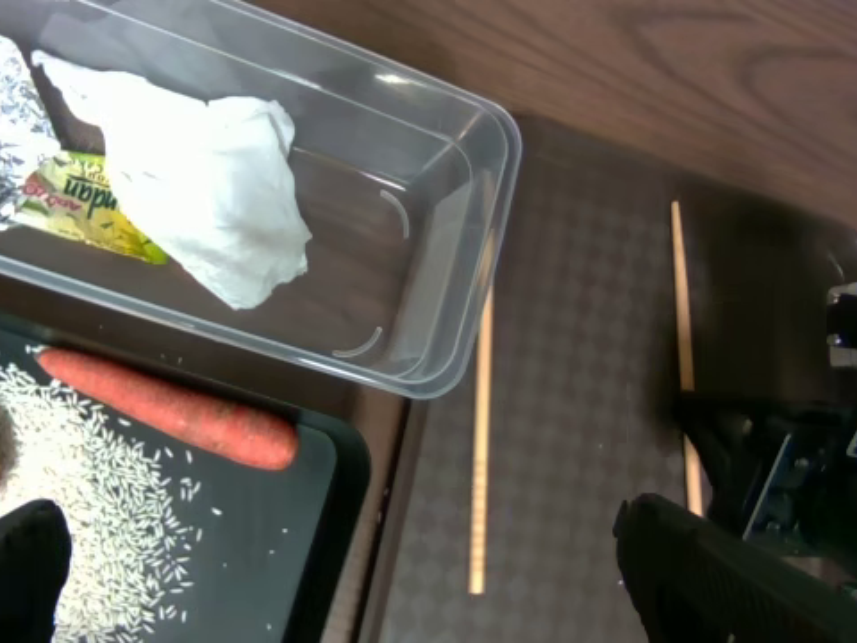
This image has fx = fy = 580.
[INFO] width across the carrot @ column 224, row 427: 0.02 m
